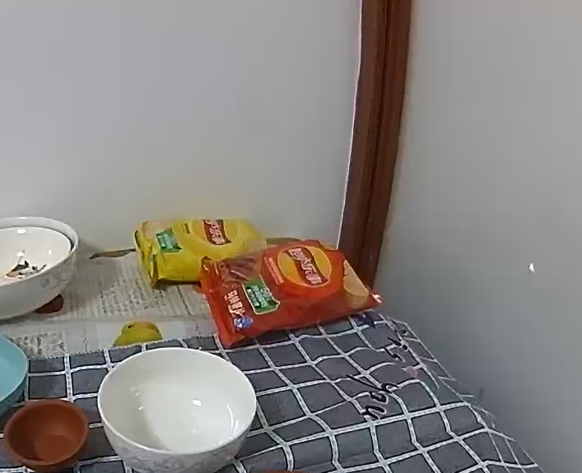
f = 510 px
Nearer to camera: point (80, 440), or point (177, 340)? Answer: point (80, 440)
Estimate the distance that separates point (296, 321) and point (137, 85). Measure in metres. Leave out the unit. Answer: 0.375
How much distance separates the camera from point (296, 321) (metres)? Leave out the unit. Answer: 0.554
